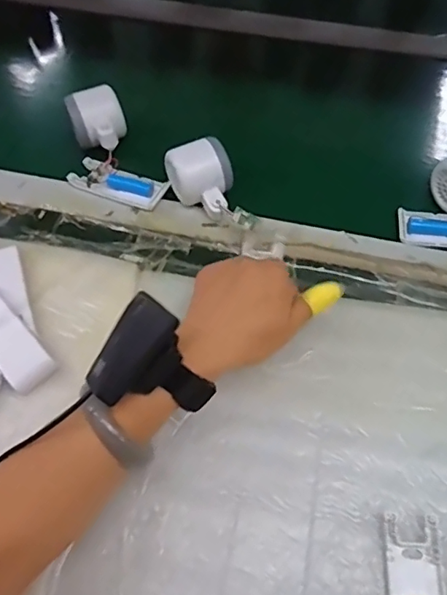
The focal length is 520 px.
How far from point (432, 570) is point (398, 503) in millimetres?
48

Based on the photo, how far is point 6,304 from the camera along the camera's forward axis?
1.532 ft

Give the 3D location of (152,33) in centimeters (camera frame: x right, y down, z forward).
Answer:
(-12.9, -48.1, 95.2)

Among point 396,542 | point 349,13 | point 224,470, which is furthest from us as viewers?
point 349,13

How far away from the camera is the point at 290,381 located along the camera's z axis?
0.450m

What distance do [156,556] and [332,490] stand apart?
0.141 metres

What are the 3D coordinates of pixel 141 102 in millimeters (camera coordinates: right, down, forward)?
(-153, -364, 977)

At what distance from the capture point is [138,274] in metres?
0.506

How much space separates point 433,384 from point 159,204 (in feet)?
1.045

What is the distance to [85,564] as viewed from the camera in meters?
0.386

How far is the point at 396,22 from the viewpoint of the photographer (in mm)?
831

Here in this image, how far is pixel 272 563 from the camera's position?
0.382 metres

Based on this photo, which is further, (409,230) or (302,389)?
(409,230)

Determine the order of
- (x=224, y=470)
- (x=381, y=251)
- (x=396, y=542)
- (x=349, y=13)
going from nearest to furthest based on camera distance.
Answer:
(x=396, y=542)
(x=224, y=470)
(x=381, y=251)
(x=349, y=13)

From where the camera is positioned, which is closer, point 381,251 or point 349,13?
point 381,251

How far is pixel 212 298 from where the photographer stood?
1.317ft

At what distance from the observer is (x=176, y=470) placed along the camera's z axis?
1.374 ft

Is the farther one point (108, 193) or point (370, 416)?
point (108, 193)

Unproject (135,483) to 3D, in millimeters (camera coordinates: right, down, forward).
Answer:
(-68, 146, 413)

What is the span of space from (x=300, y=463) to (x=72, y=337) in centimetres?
22.7

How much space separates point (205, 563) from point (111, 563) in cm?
6.8

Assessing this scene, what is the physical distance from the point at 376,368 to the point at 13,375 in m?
0.308

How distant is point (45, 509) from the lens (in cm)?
33.6
